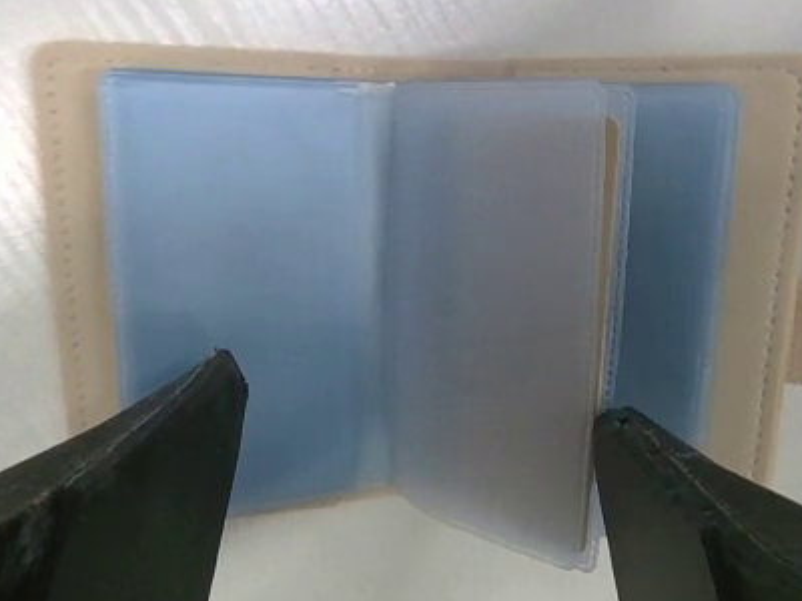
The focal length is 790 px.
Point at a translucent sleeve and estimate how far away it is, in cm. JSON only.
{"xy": [492, 307], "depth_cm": 14.8}
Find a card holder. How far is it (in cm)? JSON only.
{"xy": [251, 287], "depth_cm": 16.1}
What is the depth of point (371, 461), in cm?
18.1
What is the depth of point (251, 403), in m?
0.169
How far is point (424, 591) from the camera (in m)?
0.206
